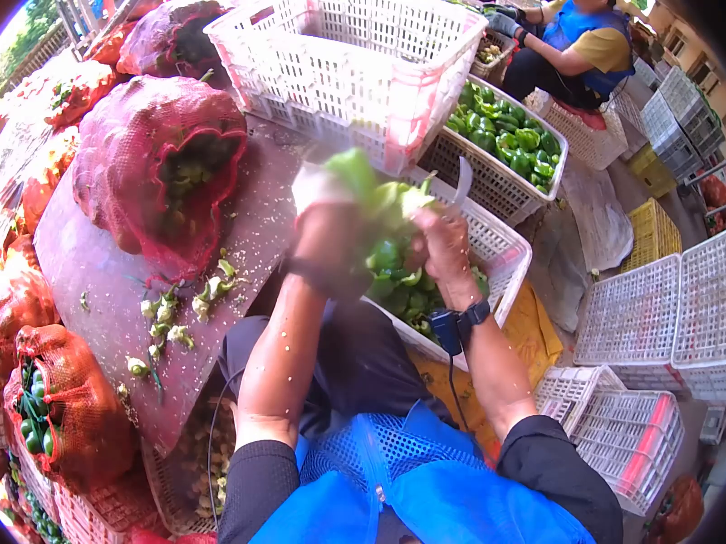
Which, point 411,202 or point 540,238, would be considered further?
point 540,238

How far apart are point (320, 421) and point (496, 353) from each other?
31.5 cm

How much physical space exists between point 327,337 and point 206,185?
47.4cm

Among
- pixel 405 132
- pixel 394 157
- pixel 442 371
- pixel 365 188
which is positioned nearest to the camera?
pixel 365 188

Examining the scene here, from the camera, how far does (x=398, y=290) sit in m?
0.640

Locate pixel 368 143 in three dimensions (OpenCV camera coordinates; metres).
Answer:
(0.013, -0.257, 0.517)

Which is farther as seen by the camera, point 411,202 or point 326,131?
point 326,131

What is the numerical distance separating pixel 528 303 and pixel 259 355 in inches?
34.31

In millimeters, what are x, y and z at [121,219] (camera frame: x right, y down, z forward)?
(-450, -102, 370)

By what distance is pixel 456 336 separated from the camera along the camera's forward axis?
367 millimetres

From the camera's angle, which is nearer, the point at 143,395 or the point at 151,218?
the point at 151,218

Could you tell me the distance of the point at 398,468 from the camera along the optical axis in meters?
0.262

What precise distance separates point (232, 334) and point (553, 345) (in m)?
0.986

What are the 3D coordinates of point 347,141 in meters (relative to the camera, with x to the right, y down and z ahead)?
(-0.031, -0.275, 0.541)

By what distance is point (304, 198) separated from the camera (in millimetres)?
351

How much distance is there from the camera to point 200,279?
20.24 inches

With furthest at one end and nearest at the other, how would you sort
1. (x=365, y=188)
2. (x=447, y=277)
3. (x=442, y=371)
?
(x=442, y=371) > (x=447, y=277) > (x=365, y=188)

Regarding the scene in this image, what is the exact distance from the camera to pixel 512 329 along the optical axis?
83.0 centimetres

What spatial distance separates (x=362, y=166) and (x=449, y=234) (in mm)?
142

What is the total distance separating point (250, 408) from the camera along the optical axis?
0.271 metres

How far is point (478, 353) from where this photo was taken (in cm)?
37.0

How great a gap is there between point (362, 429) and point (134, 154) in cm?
58.8

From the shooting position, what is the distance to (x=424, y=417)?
36.5cm
